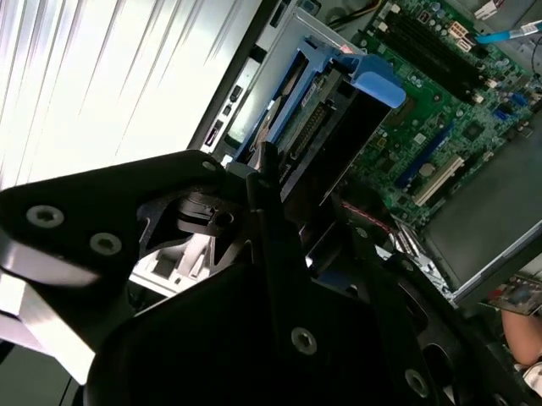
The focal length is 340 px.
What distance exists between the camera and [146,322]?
0.205 ft

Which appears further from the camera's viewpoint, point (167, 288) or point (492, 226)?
point (167, 288)

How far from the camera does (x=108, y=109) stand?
45.6 cm

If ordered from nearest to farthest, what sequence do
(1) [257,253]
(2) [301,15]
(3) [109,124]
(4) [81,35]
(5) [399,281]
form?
(1) [257,253] → (5) [399,281] → (2) [301,15] → (4) [81,35] → (3) [109,124]

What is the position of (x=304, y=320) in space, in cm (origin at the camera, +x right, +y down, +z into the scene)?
(0.7, 2.5, 7.1)

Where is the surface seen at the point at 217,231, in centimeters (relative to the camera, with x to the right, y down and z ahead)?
(-1.7, 1.0, 11.1)

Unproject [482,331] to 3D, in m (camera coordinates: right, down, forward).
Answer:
(0.387, 0.238, 0.604)

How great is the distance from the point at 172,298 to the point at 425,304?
82 mm

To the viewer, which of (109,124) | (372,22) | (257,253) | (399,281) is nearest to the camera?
(257,253)

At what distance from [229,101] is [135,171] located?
20.4 cm

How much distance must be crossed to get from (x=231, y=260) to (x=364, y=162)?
0.396 m

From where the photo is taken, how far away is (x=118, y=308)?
69mm

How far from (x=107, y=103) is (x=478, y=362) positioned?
0.490 meters

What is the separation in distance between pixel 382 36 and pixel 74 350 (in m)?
0.422

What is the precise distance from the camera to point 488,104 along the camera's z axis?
0.421m

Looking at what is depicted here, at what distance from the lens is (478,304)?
24.07 inches

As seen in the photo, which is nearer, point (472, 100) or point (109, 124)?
point (472, 100)

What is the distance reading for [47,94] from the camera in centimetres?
44.8

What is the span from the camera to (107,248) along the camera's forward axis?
0.068 metres

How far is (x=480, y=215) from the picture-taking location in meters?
0.430

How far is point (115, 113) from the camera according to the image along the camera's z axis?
1.504ft

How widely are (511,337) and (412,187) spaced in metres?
0.575

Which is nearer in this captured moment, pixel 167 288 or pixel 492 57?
pixel 492 57
